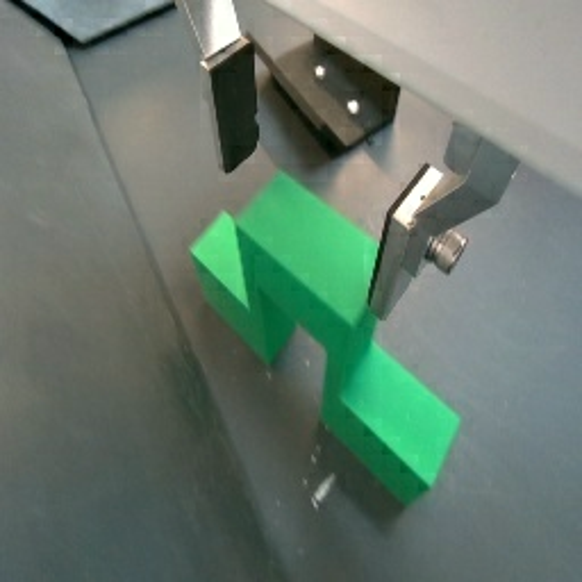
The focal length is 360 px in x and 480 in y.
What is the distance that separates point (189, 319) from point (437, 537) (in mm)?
180

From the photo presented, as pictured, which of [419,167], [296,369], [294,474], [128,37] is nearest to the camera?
[294,474]

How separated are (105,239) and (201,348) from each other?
86mm

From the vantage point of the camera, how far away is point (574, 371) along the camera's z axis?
22.1 centimetres

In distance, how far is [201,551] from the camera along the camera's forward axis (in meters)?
0.16

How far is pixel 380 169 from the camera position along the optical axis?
30.0cm

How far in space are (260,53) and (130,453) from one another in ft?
0.91

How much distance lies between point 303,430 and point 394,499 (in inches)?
2.27

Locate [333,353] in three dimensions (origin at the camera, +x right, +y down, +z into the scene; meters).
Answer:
(0.021, 0.020, 0.153)

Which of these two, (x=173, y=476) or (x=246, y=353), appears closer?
(x=173, y=476)

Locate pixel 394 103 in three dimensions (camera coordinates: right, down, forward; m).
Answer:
(0.097, -0.124, 0.310)

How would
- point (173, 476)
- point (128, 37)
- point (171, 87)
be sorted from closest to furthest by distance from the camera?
point (173, 476) → point (171, 87) → point (128, 37)

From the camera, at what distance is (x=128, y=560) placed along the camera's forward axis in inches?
5.45

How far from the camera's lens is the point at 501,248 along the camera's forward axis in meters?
0.26

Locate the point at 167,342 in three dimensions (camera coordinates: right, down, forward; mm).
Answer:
(-73, 24, 220)

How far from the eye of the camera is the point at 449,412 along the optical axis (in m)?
0.17

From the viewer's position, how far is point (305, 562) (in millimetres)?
185

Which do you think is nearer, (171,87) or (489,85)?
(489,85)

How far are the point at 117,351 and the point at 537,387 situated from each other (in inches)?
9.86

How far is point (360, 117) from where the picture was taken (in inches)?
12.50

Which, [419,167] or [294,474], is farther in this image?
[419,167]

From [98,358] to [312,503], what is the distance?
129 mm

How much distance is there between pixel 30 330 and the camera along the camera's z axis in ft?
0.56
